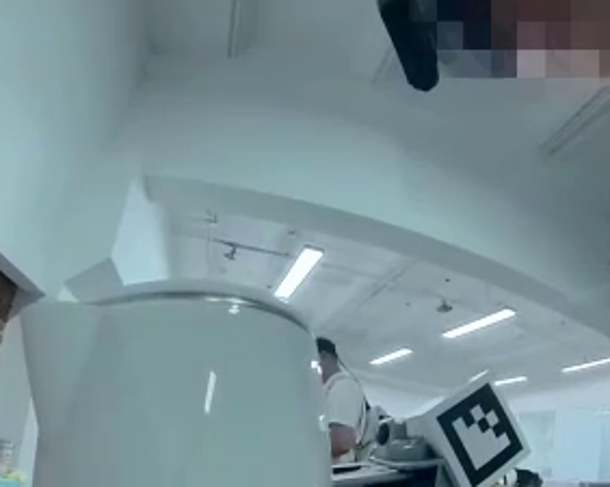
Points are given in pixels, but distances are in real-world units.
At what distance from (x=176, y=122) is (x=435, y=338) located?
15.453 ft

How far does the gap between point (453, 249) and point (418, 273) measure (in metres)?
2.133

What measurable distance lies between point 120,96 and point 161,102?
0.241 metres

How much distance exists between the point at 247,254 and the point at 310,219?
2214mm

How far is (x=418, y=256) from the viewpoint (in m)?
1.935

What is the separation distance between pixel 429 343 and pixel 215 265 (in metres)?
3.454

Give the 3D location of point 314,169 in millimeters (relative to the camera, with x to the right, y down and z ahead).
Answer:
(53, -366, 1752)

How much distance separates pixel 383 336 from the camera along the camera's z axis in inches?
209.77

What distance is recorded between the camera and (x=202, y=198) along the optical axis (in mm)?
1615

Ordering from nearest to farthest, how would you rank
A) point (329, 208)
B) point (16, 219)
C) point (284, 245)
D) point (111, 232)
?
point (16, 219) < point (111, 232) < point (329, 208) < point (284, 245)

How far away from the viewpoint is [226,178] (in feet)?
5.144

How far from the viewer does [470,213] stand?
200.8cm

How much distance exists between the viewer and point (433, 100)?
95.78 inches

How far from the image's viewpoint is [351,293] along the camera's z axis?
441.8 cm

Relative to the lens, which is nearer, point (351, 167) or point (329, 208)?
point (329, 208)

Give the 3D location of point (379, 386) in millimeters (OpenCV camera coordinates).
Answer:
(1336, 2250, 5225)

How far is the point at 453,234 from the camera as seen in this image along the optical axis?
73.46 inches

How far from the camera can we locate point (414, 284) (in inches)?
161.99

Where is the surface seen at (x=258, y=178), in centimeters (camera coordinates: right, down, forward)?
(-21.0, -31.2, 162.1)

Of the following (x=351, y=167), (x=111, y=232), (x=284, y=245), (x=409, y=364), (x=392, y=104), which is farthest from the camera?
(x=409, y=364)

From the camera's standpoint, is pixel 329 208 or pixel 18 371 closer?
pixel 18 371

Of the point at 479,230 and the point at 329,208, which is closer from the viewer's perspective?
the point at 329,208

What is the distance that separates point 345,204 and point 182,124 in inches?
35.50
